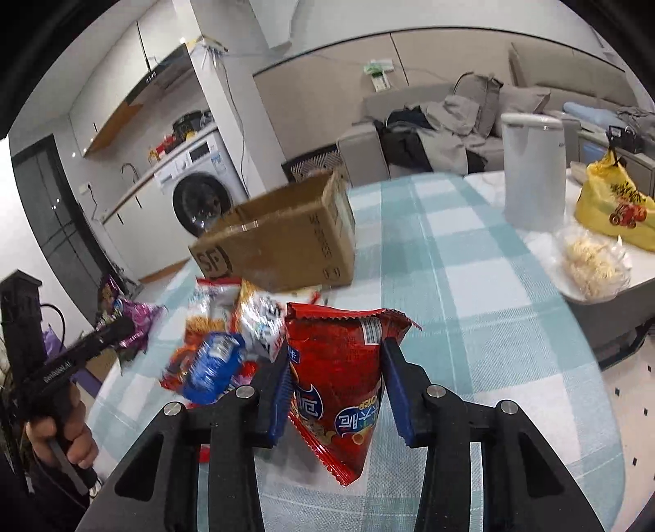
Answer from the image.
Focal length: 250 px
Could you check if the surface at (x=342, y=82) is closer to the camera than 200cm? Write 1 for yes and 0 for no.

1

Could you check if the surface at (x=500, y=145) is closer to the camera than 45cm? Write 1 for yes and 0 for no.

0

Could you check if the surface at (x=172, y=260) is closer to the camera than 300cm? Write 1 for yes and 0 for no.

1

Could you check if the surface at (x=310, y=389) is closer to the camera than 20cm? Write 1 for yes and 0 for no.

1

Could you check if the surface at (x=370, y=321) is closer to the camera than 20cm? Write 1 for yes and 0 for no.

1

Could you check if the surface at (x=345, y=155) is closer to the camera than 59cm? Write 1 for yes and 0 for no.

0

